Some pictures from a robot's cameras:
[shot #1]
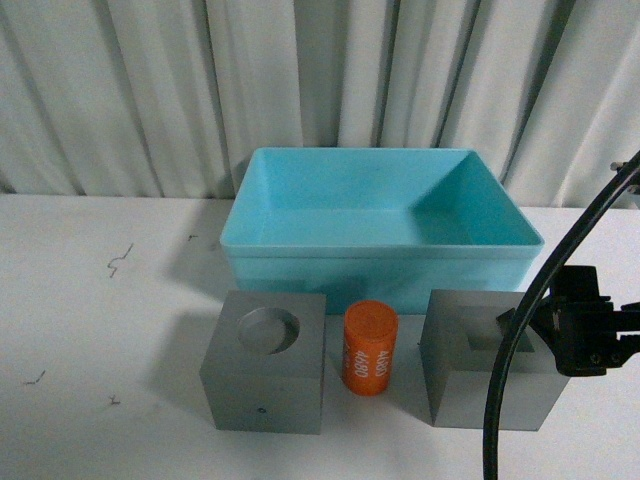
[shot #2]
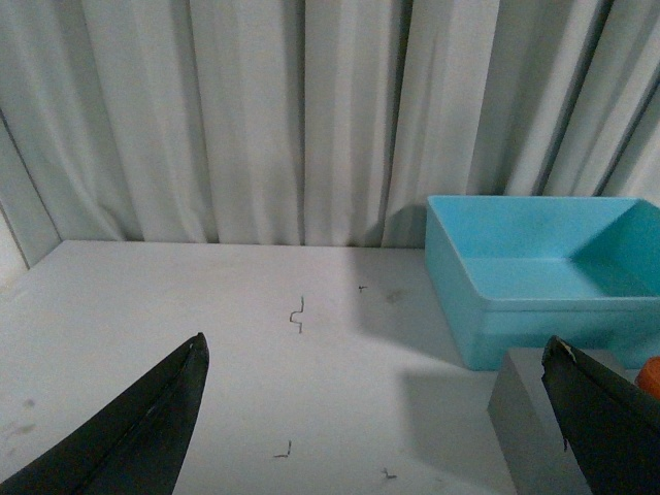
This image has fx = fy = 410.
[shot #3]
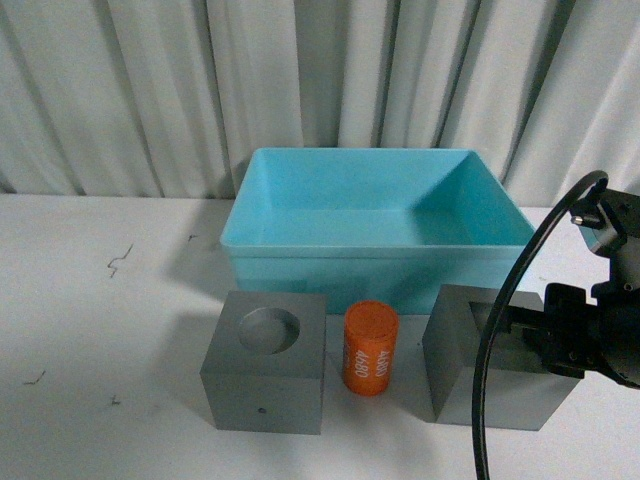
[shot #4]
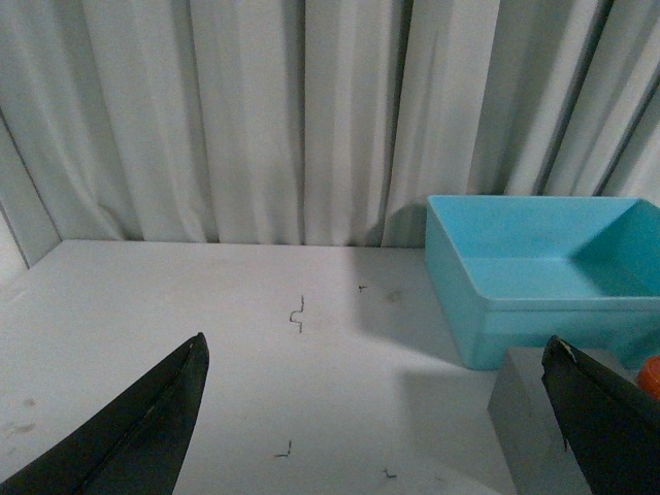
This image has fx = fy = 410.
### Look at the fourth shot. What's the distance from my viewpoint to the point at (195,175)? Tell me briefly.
The point at (195,175) sits about 0.594 metres away.

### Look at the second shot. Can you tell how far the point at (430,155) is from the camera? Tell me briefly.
It's roughly 0.550 metres from the lens.

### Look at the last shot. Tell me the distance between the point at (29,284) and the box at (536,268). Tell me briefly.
Somewhere around 0.719 metres.

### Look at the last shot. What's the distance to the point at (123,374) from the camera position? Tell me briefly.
Maybe 0.428 metres.

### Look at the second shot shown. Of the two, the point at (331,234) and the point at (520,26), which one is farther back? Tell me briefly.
Probably the point at (331,234).

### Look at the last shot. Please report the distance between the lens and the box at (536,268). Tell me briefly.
It's 0.605 metres away.

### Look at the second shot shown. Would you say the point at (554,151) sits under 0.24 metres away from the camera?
no

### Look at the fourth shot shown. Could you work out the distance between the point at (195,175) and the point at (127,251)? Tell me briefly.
Just about 0.165 metres.

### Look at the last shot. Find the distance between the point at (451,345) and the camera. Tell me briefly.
The point at (451,345) sits about 0.468 metres away.

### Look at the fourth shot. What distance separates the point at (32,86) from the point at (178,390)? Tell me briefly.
It comes to 0.604 metres.

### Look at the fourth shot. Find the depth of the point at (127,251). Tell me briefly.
It's roughly 0.633 metres from the lens.

